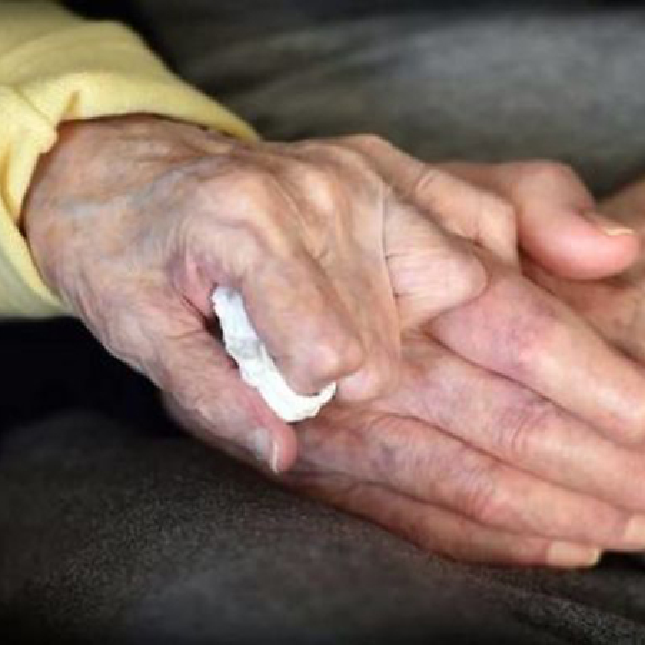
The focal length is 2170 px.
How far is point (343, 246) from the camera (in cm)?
54.9
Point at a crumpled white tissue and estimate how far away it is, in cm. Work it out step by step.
Pixel: (261, 361)
Opposite edges: (212, 293), (306, 418)
Span in pixels = sqrt((306 - 212)**2 + (418 - 293)**2) = 156 px
True span ~ 3.8 cm
Distance from the camera = focal length * true span / span in pixels = 2170 * 3.8 / 156 = 52.9 cm
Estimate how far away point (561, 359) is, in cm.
57.3
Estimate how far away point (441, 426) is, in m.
0.583
